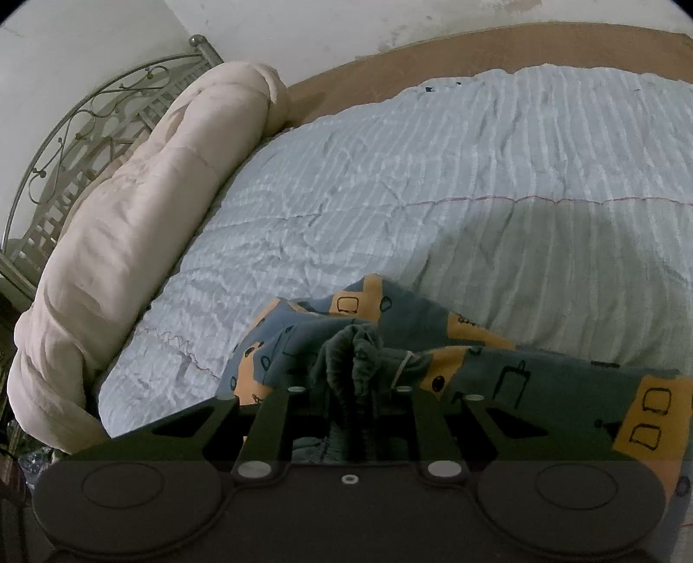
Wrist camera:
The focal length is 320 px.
camera to pixel 213,82 distance pls
Report lengths in meters. Answer in JSON.
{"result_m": 0.644}
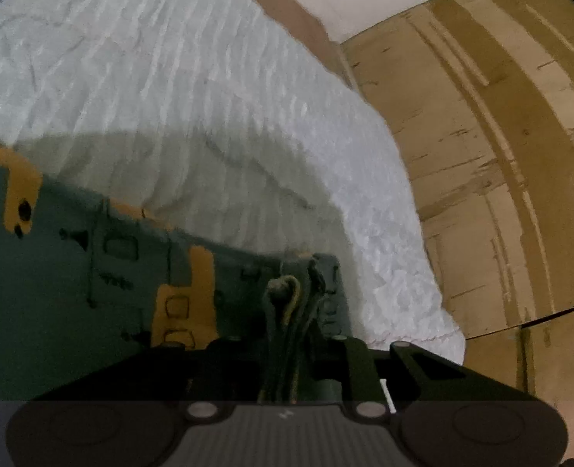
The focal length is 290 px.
camera to pixel 79,345 distance pls
Report lengths in meters. Answer in JSON.
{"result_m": 0.087}
